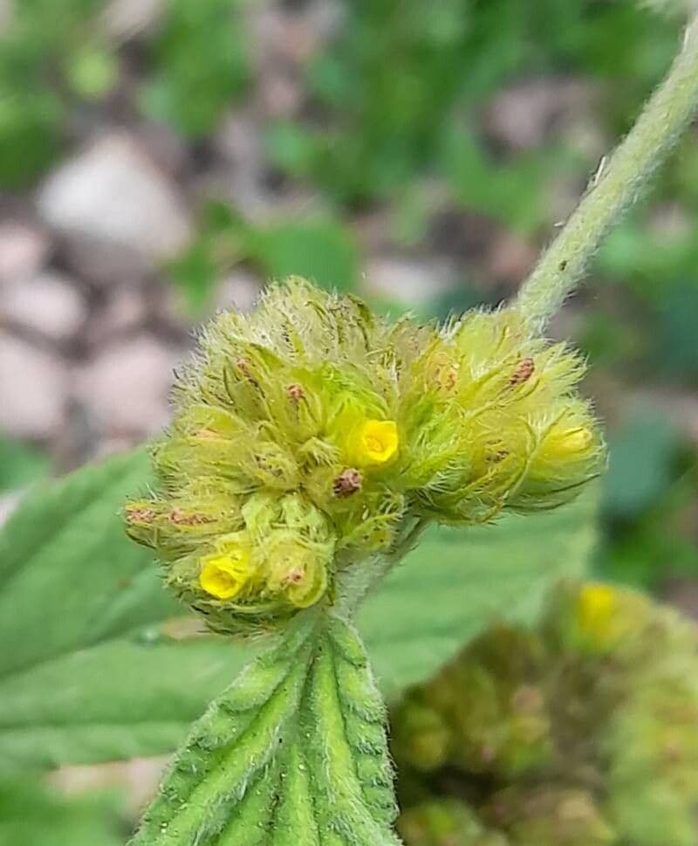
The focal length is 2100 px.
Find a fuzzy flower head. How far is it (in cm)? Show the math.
Location: (349, 446)
Edges: (126, 516), (579, 373)
Span in the image = √((579 - 126)² + (516 - 373)²) = 475 px
Actual span ≈ 2.9 cm
Depth = focal length · actual span / span in the image = 2100 · 2.9 / 475 = 12.8 cm
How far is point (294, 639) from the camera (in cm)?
12.7
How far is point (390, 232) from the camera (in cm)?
39.9
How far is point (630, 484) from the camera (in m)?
0.33
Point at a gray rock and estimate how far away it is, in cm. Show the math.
Location: (117, 200)
Edges: (52, 174), (190, 231)
Span in the image = √((190 - 52)² + (231 - 174)²) = 149 px
Actual span ≈ 3.0 cm
Depth = focal length · actual span / span in the image = 2100 · 3.0 / 149 = 42.3 cm
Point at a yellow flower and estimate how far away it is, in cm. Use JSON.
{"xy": [225, 574], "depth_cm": 12.5}
